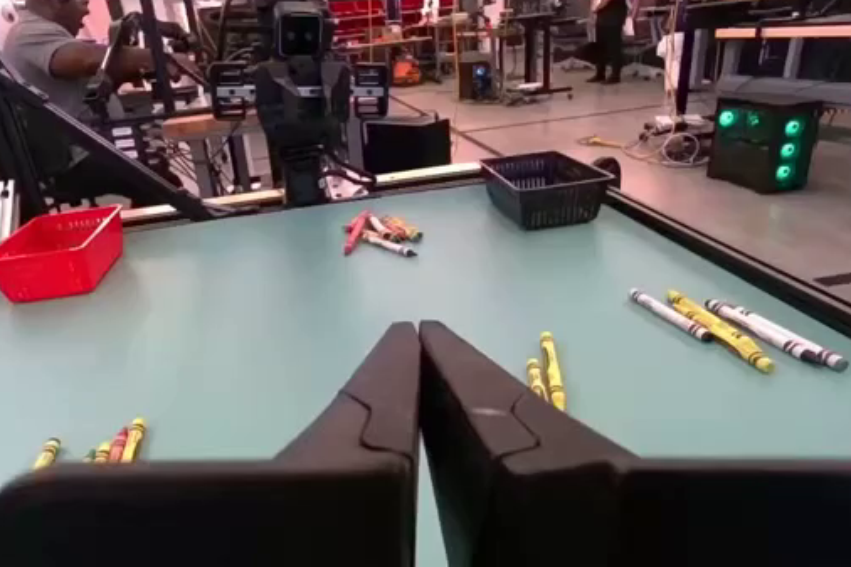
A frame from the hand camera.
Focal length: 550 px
Compared with the yellow crayon at x=737, y=342, the jaws are further to the left in the image.
Vertical direction of the red crayon at x=123, y=433 from the yellow crayon at x=737, y=342 in the frame: down
For the yellow crayon at x=737, y=342 to get to the yellow-green crayon at x=49, y=451, it must be dragged across the image to the left.
To be in the horizontal centre of the wrist-camera image, the red crayon at x=123, y=433 would need to be nudged to the right.
The vertical direction in the image that takes the gripper toward the yellow-green crayon at x=49, y=451 is down.
